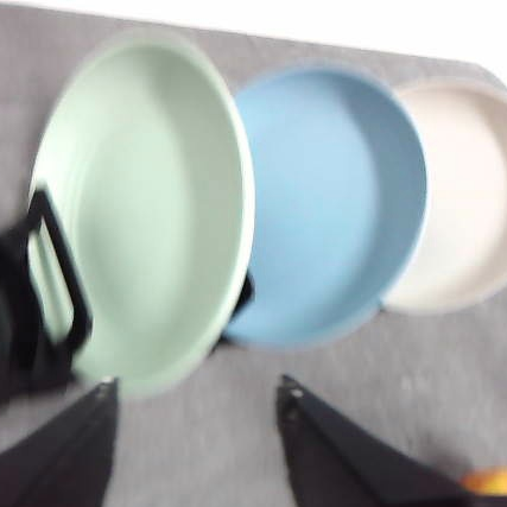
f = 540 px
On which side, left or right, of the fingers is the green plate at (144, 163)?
Left!
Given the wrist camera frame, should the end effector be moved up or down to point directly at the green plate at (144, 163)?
It's up.
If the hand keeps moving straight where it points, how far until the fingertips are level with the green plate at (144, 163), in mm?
230mm from the fingertips.
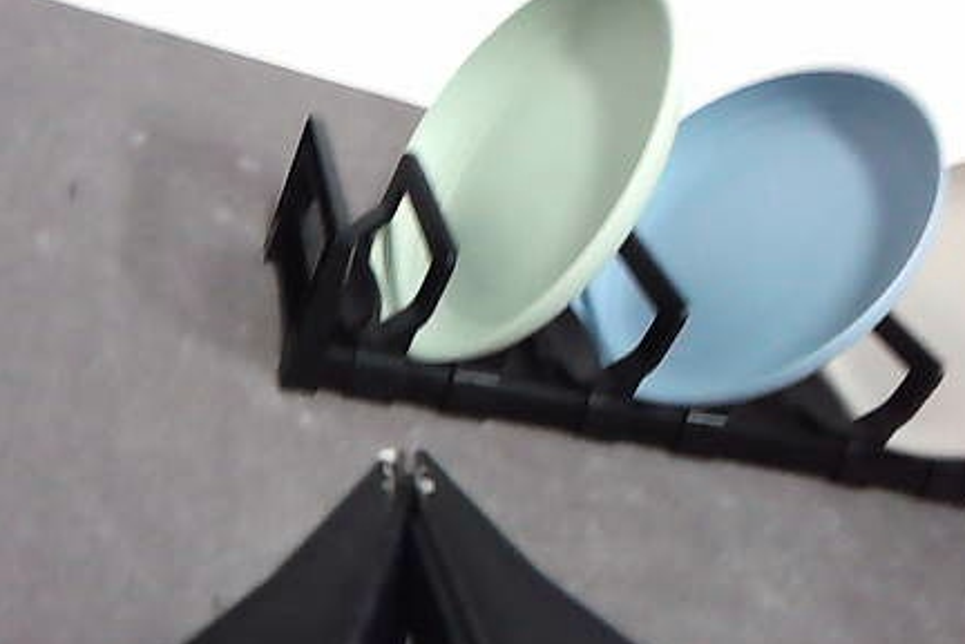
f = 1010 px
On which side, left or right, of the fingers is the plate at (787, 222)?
Right!
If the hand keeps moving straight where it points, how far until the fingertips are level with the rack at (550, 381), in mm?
323mm from the fingertips.
